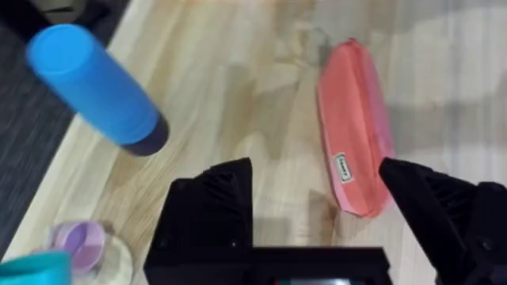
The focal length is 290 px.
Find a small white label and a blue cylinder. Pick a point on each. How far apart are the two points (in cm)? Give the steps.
Small white label: at (344, 170), depth: about 36.2 cm
Blue cylinder: at (71, 62), depth: about 23.8 cm
Gap across the image: about 28.4 cm
Depth gap = 36.2 - 23.8 = 12.4 cm
Distance = sqrt(gap across the image^2 + depth gap^2) = sqrt(28.4^2 + 12.4^2) = 31.0 cm
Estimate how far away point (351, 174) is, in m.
0.351
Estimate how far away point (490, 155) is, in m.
0.418
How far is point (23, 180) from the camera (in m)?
1.261
